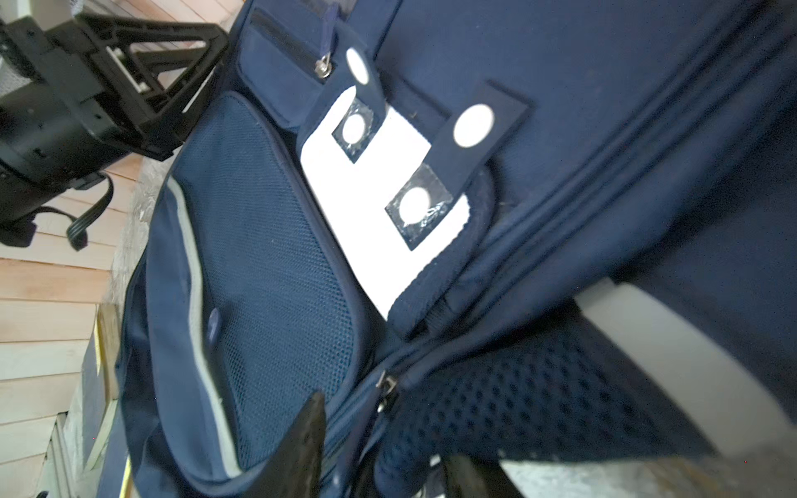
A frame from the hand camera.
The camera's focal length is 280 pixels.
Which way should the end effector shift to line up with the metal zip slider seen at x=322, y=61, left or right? left
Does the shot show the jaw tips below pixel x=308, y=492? no
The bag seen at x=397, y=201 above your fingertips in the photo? yes
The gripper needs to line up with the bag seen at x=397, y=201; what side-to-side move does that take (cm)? right 0.8 centimetres
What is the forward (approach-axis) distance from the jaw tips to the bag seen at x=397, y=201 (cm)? 4.4 centimetres
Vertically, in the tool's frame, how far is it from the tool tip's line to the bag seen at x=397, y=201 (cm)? up 5.2 centimetres
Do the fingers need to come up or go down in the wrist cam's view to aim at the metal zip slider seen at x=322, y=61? up
